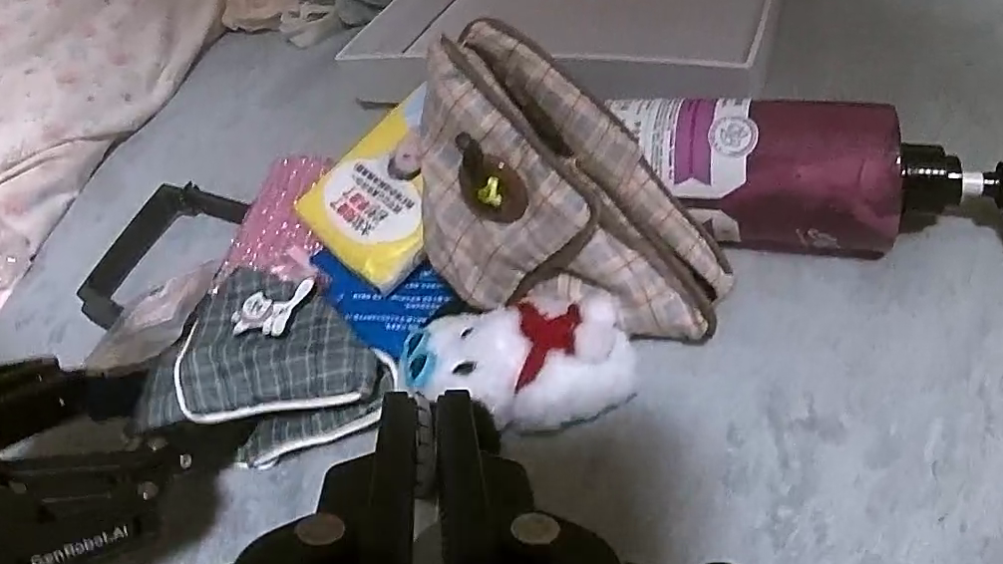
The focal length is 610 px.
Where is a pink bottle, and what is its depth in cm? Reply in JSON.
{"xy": [775, 172], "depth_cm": 18.2}
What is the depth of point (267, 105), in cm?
51.1
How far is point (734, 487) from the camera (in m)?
0.148
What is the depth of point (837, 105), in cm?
17.6
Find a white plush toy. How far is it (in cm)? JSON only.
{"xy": [542, 362], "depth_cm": 17.8}
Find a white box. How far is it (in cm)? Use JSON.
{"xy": [642, 11], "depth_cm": 36.6}
